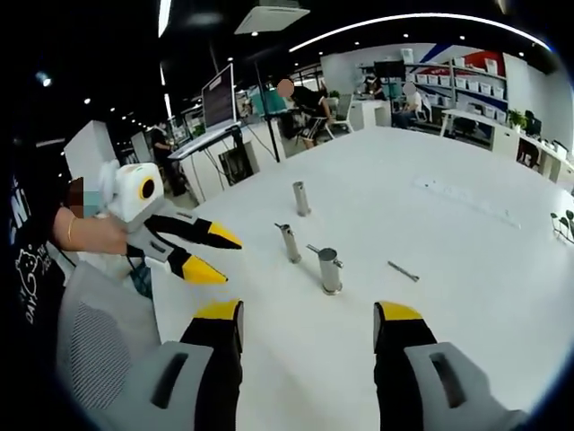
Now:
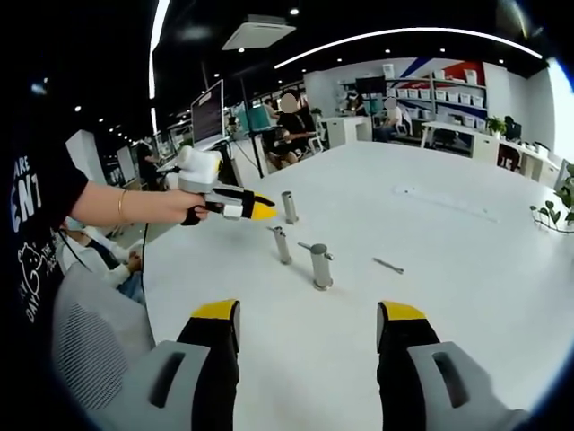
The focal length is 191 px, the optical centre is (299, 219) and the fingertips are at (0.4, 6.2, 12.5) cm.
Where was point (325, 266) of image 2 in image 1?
[334, 271]
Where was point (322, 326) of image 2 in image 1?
[327, 334]
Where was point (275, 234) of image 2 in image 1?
[283, 232]
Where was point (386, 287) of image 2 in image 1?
[398, 294]
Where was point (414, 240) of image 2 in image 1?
[432, 242]
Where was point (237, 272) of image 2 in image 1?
[244, 269]
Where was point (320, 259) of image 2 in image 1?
[329, 265]
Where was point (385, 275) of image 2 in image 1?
[399, 281]
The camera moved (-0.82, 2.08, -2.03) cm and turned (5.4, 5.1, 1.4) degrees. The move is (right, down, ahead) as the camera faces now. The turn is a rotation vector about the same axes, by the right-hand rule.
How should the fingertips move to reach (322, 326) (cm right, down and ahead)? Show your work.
In image 1: (327, 334)
Lens distortion: too large to triangulate
Depth by eye ≈ 19.2 cm
Right of the camera ≈ 2.7 cm
Down from the camera ≈ 12.2 cm
From the fingertips = (right, down, depth) - fingertips = (2.7, 12.2, 19.2) - (0.4, 6.2, 12.5) = (2.3, 6.0, 6.7) cm
Between the fingers? no
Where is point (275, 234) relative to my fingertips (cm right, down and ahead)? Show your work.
In image 1: (283, 232)
Lens distortion: small
Without the rotation = (283, 232) rotated by (-5.4, -5.1, -1.4) degrees = (266, 251)
Disparity in y = 251 - 234 = 17 px
Pixels from centre = 251 - 219 = 32 px
Depth = (focal length * move down - pixels from centre * move ahead) / disparity = (191 * 2.08 - 32 * (-2.03)) / 17 = (397.28 - (-64.96)) / 17 = 462.24 / 17 = 27.2 cm
Right of the camera = (x - centre x) * depth / focal length = (275 - 299) * 27.2 / 191 = -3.4 cm
Down from the camera = (y - centre y) * depth / focal length = (234 - 219) * 27.2 / 191 = 2.1 cm
From the fingertips = (right, down, depth) - fingertips = (-3.4, 2.1, 27.2) - (0.4, 6.2, 12.5) = (-3.8, -4.1, 14.7) cm
Between the fingers? no
